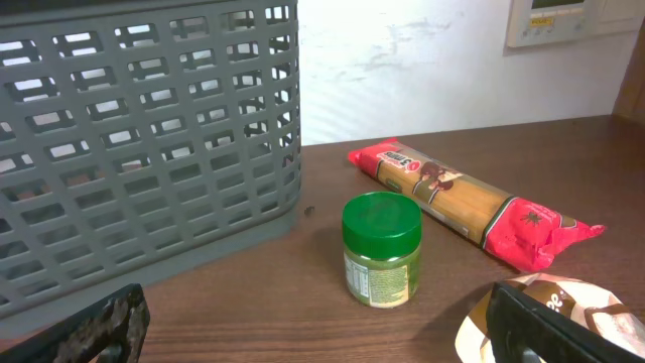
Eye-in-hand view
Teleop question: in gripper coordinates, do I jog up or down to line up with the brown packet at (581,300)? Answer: Down
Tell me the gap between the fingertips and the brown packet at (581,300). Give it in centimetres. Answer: Around 24.4 cm
